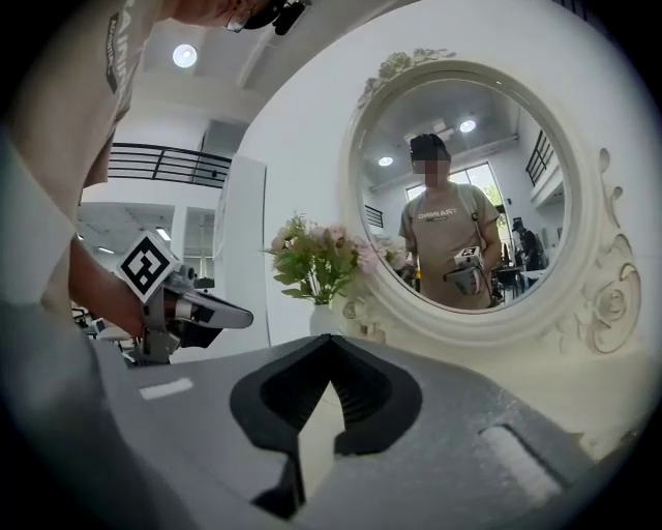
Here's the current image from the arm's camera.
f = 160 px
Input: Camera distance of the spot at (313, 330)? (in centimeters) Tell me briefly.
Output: Around 31.3 centimetres.
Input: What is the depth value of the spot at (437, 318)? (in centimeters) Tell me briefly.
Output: It's 22.9 centimetres away.
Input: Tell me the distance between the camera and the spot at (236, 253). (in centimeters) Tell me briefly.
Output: I'd estimate 83.7 centimetres.
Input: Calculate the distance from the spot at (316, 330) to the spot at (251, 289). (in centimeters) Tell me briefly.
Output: 73.0 centimetres
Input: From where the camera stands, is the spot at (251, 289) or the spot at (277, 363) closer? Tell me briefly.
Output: It looks like the spot at (277, 363) is nearer.
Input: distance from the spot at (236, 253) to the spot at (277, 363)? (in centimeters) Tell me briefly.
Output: Just about 94.2 centimetres.
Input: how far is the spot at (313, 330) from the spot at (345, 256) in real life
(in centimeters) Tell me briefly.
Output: Roughly 17.0 centimetres in a straight line.
